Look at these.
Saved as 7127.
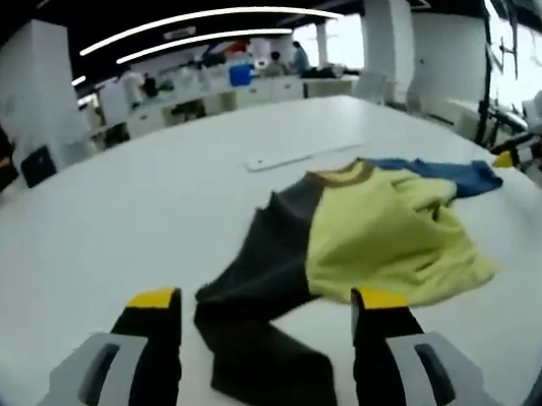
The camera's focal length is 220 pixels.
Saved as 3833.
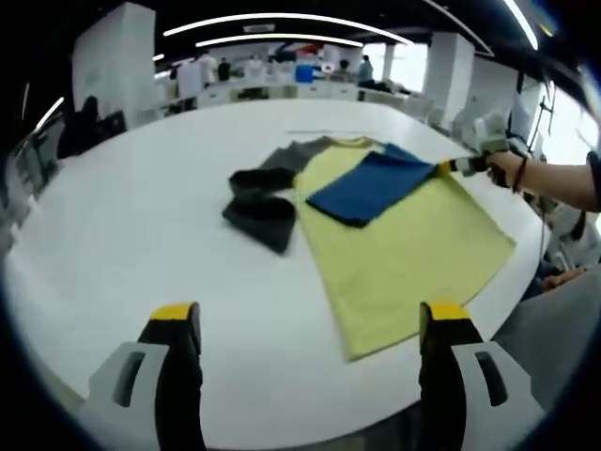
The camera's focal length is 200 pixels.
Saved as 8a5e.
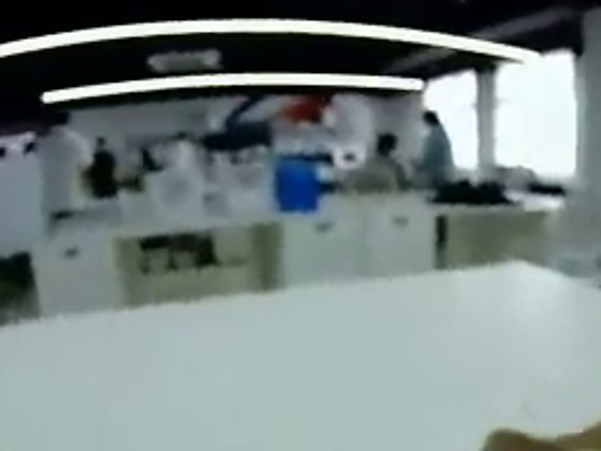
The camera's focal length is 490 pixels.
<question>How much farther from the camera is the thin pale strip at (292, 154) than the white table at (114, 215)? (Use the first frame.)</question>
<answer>Looks like 4.8 inches.</answer>
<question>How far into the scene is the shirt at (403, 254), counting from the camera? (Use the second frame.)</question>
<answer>8.4 inches, roughly.</answer>
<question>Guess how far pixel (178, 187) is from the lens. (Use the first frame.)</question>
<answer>It's 15.0 inches away.</answer>
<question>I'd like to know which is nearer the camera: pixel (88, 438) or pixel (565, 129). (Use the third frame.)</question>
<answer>Pixel (88, 438), by the look of it.</answer>
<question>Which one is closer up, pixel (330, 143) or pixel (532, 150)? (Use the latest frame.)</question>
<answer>Pixel (532, 150) is in front.</answer>
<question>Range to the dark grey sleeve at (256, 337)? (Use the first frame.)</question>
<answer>Somewhere near 5.6 inches.</answer>
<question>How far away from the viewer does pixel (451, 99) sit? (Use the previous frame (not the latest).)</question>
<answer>Its depth is about 102.3 inches.</answer>
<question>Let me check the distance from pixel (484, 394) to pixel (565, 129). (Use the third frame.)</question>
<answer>About 204.2 inches.</answer>
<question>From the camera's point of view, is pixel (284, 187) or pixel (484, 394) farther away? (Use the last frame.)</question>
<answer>Probably pixel (284, 187).</answer>
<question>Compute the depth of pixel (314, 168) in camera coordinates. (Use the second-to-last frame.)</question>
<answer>13.5 inches or so.</answer>
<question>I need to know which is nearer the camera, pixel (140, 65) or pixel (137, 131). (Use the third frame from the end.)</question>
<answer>The nearer one is pixel (137, 131).</answer>
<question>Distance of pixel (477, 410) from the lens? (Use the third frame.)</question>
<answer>About 17.2 inches.</answer>
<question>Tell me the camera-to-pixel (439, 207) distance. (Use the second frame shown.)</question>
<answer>Close to 11.2 inches.</answer>
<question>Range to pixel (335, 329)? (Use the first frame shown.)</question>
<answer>The depth is 6.2 inches.</answer>
